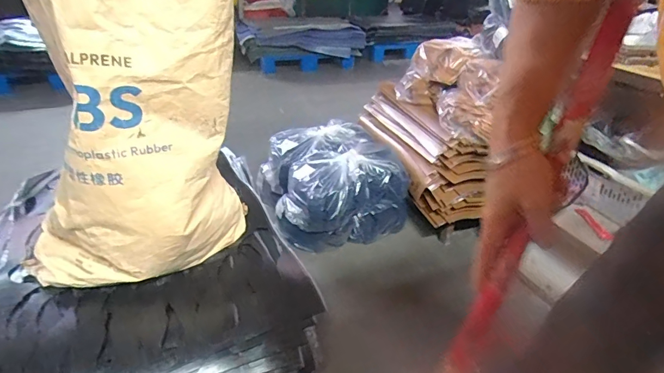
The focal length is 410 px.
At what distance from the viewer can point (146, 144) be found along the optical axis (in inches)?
26.47

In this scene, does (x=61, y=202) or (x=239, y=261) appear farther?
(x=239, y=261)

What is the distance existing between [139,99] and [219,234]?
358mm

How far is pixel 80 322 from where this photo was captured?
74.2 centimetres

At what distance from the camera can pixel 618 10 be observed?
0.328 m

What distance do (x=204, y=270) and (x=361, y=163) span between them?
0.706m

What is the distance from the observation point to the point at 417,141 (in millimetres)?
1481

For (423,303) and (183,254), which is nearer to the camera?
(183,254)

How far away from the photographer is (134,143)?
659 millimetres

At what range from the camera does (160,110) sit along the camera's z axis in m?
0.674

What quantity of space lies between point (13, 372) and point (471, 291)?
119.9 cm

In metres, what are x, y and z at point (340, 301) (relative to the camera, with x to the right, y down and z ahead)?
(0.028, 0.364, 1.297)

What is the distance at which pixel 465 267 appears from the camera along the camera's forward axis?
1.425 metres

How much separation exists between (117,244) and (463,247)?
3.789 feet

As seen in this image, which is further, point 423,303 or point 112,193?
point 423,303

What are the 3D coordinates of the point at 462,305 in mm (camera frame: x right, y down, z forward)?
(423, 384, 1323)

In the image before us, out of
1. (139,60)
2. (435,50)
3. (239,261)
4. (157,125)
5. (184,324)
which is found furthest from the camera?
(435,50)

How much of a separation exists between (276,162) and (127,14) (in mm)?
997

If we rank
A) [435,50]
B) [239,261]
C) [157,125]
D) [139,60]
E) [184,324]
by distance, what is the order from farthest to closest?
1. [435,50]
2. [239,261]
3. [184,324]
4. [157,125]
5. [139,60]

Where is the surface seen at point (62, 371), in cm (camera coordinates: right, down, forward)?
(-44.3, 30.4, 67.5)

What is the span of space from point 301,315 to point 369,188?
0.676m

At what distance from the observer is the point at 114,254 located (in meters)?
0.745

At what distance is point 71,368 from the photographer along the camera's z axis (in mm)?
680
